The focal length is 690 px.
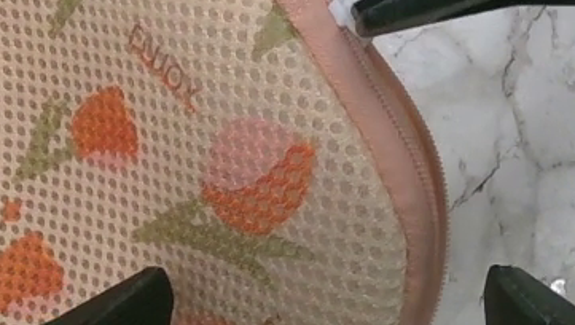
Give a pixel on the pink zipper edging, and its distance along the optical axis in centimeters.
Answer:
(402,125), 12.3 centimeters

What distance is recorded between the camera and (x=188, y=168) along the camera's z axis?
143mm

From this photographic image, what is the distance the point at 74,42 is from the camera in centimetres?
15.8

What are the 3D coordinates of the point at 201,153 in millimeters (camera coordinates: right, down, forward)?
(-17, -2, 140)

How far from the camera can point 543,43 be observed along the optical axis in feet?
0.826

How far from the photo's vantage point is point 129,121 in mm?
152

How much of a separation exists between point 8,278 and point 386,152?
0.102 m

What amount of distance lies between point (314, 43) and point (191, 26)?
1.07 inches

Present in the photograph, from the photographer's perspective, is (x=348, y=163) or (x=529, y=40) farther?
(x=529, y=40)

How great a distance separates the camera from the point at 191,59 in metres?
0.140

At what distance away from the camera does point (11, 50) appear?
0.167 m

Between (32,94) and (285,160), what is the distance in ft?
0.234

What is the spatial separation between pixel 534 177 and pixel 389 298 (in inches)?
5.51

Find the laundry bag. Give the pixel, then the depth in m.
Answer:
[77,172], 0.163 m

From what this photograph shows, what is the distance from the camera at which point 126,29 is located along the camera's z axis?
0.149 metres

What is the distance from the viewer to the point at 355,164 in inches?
4.76

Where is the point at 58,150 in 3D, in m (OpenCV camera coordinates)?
(-0.052, -0.002, 0.165)

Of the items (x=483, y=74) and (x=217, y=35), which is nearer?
(x=217, y=35)

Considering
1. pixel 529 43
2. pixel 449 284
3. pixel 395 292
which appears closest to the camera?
pixel 395 292
